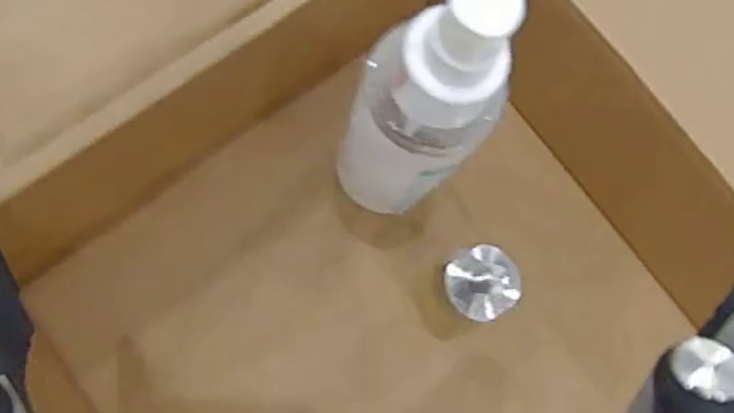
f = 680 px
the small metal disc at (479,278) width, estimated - 1.2 inches.
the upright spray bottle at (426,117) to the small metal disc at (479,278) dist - 4.3 inches.
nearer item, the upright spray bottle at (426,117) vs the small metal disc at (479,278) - The upright spray bottle.
